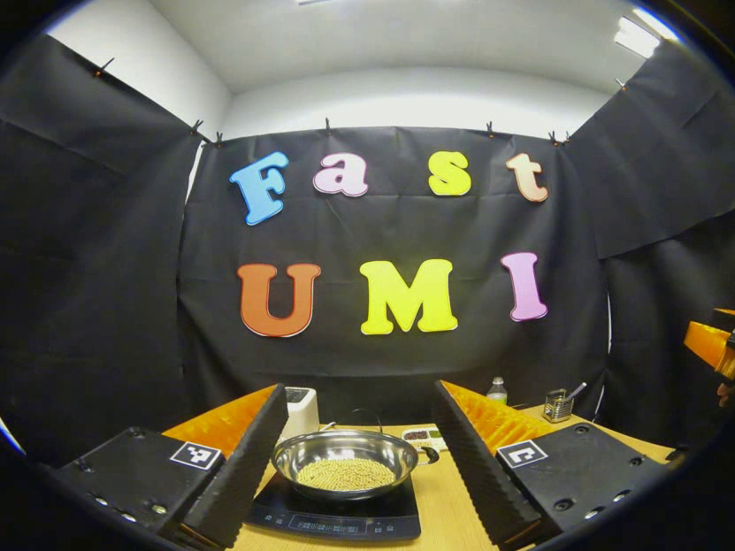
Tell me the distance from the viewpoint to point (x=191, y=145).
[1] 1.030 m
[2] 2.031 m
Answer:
1
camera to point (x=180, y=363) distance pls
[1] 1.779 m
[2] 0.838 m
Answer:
2
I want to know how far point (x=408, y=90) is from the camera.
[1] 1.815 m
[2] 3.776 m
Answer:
1
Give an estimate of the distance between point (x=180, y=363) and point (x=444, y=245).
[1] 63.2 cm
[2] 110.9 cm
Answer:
2
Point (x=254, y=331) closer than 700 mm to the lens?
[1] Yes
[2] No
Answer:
2
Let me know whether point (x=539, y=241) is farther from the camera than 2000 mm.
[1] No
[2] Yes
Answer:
1
